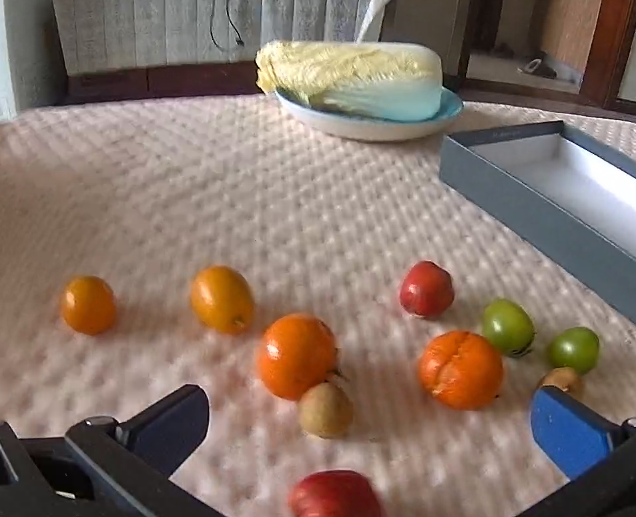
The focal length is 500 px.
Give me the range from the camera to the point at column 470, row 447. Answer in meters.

The camera sees the point at column 470, row 447 at a depth of 0.210 m.

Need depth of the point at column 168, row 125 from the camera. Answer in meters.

In camera coordinates, the point at column 168, row 125 has a depth of 0.501 m.

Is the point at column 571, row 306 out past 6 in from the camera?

yes

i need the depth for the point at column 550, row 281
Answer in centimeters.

The estimated depth of the point at column 550, row 281 from the camera is 31.5 cm.

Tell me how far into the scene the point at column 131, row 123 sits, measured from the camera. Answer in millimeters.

The depth of the point at column 131, row 123 is 503 mm.

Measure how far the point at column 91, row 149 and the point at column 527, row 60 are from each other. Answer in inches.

The 3D distance between the point at column 91, row 149 and the point at column 527, row 60 comes to 138.9 in.

